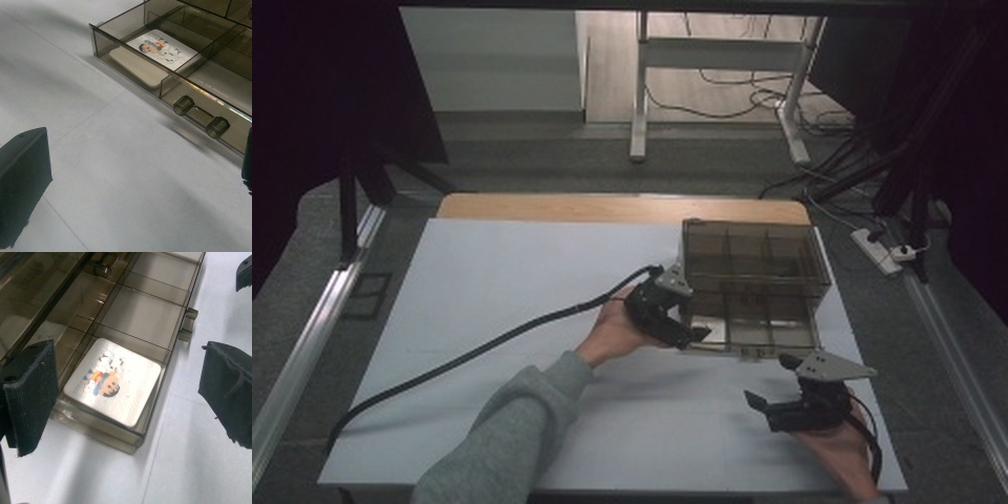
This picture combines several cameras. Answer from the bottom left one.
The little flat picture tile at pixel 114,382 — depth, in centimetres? ~16.8 centimetres
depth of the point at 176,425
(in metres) ~0.167 metres
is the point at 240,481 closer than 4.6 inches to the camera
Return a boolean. False
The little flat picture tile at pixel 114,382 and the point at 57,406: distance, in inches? ~1.8 inches
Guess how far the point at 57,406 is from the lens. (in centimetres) ~16.0 centimetres
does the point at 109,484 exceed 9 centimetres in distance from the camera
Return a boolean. True
